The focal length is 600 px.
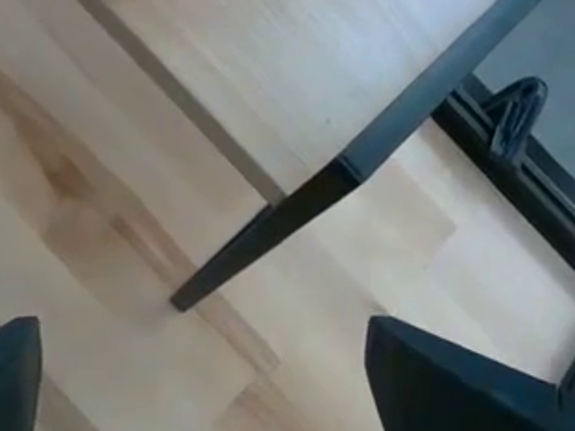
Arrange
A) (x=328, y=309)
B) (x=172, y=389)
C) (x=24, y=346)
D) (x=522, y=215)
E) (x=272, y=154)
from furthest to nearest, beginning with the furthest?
(x=522, y=215), (x=328, y=309), (x=172, y=389), (x=272, y=154), (x=24, y=346)

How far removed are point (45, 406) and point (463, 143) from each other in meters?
0.338

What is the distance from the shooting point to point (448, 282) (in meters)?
0.420

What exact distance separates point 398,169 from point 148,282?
0.650 feet

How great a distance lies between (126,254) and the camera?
1.061 ft

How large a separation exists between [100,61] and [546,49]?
172.5 centimetres

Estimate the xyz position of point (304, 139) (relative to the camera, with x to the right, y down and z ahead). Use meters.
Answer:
(0.005, -0.026, 0.215)

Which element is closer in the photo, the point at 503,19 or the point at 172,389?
the point at 503,19

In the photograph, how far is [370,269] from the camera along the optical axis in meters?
0.396

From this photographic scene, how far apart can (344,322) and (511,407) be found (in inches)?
11.72

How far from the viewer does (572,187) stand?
0.484m

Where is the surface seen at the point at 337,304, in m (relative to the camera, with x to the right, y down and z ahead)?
(0.028, 0.054, 0.375)

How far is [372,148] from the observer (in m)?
0.184

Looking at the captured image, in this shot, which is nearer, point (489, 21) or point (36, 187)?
point (489, 21)

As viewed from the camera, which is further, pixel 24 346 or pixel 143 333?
pixel 143 333

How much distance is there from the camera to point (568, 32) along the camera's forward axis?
6.247 feet

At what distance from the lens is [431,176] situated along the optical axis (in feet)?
1.466

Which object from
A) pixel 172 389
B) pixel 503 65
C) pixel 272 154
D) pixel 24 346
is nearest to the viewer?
pixel 24 346

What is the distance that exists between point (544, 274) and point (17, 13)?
394 mm

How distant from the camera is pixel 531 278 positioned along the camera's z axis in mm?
455

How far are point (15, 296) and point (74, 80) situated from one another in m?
0.137

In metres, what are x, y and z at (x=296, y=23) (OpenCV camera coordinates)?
(0.002, -0.072, 0.233)

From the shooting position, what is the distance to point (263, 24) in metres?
0.226
